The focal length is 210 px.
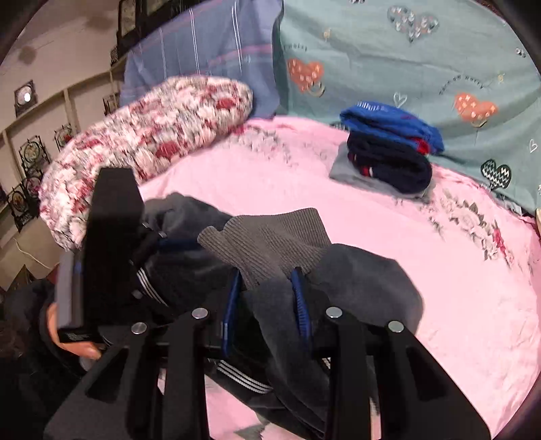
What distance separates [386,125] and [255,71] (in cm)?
58.0

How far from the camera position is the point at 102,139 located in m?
0.482

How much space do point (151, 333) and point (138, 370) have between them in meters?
0.019

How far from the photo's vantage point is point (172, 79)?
749mm

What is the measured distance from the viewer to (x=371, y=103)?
1.298 ft

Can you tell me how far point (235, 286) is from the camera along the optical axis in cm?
9.7

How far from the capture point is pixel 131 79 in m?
1.004

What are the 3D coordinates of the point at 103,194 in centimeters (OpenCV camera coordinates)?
(-7.7, -1.2, 7.4)

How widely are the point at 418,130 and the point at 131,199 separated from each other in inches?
18.44

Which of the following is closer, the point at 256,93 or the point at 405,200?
the point at 405,200

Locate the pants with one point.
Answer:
(355,284)

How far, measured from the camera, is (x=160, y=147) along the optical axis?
0.506m

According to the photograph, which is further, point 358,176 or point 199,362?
point 358,176

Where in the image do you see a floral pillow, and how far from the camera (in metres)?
[145,135], 0.490 metres

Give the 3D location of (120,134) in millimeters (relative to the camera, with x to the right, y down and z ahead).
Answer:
(-471, -274, 502)

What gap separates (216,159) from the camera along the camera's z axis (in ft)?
1.867

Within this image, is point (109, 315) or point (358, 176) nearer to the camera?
point (109, 315)

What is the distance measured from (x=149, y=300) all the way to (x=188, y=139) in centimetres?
55.6

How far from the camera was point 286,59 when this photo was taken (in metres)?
0.593
